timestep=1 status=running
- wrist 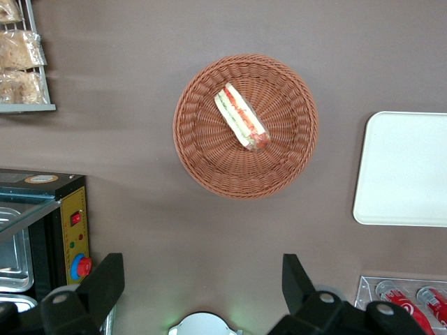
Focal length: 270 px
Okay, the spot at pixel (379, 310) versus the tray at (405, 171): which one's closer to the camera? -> The spot at pixel (379, 310).
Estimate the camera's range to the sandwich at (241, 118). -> 497 mm.
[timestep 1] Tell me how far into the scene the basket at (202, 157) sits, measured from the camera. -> 610 mm.
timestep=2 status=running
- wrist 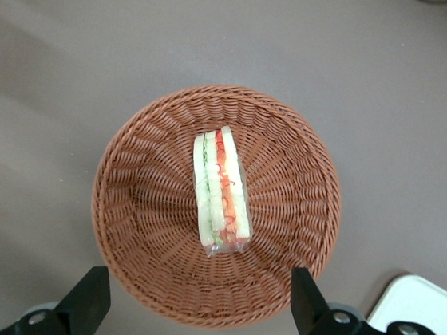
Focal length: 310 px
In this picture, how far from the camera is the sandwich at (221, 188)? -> 313 mm.
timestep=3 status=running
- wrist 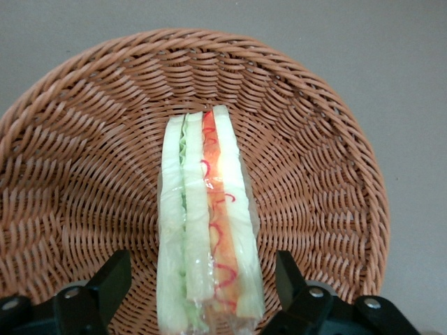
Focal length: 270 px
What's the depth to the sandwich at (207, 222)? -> 135 mm.
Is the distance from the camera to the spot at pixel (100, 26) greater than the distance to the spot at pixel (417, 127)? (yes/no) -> No.
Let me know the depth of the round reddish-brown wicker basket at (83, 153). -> 219 mm.
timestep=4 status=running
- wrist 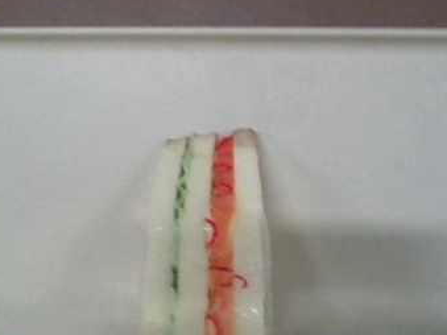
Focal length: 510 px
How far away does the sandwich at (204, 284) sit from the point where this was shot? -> 187 mm.
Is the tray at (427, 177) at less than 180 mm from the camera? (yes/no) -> No.
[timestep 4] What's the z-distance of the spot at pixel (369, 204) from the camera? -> 258 mm.
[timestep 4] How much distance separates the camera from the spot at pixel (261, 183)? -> 261 mm.
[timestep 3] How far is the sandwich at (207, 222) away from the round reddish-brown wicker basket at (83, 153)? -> 142 mm.
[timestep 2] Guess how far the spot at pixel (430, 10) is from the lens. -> 401 mm.
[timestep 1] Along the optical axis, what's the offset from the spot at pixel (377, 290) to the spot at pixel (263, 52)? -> -117 mm.
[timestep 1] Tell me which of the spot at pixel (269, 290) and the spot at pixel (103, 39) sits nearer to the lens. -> The spot at pixel (103, 39).
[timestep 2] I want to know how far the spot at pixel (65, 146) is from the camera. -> 406 mm.
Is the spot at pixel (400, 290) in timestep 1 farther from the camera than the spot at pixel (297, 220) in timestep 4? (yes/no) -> Yes.
